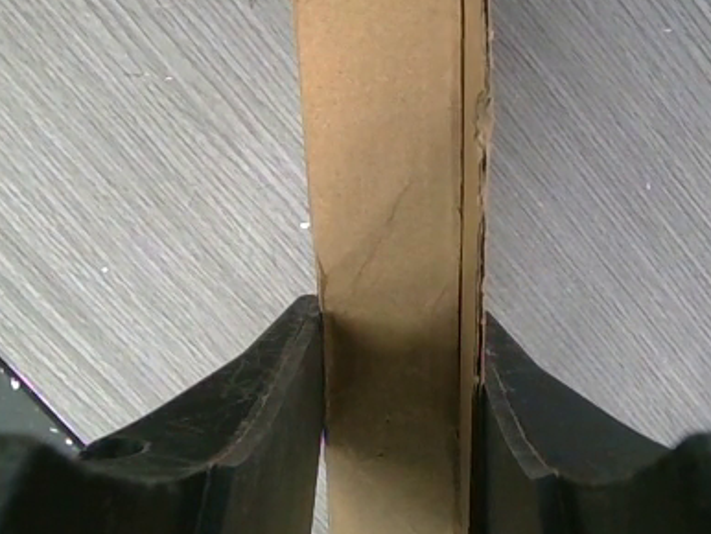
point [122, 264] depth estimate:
27.4 centimetres
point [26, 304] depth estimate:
28.3 centimetres
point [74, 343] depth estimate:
28.5 centimetres
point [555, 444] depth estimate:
7.5 centimetres
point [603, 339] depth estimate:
26.3 centimetres
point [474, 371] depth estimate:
10.3 centimetres
